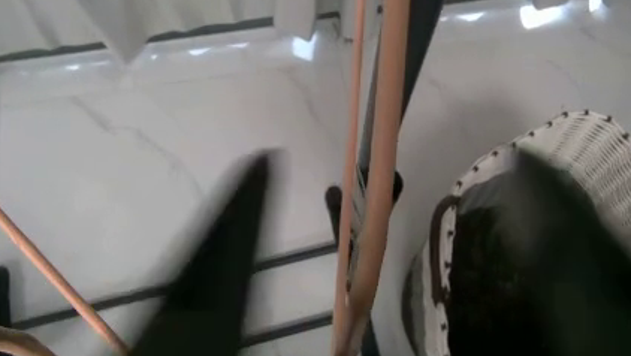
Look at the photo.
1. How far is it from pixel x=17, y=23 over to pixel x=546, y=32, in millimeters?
1237mm.
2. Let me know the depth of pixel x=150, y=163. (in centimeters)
110.5cm.
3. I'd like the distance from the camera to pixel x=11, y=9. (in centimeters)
104.9cm.
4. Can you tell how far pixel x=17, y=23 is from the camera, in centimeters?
108.6cm.
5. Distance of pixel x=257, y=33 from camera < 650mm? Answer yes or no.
No.
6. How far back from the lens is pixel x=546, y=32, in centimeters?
119.7cm.
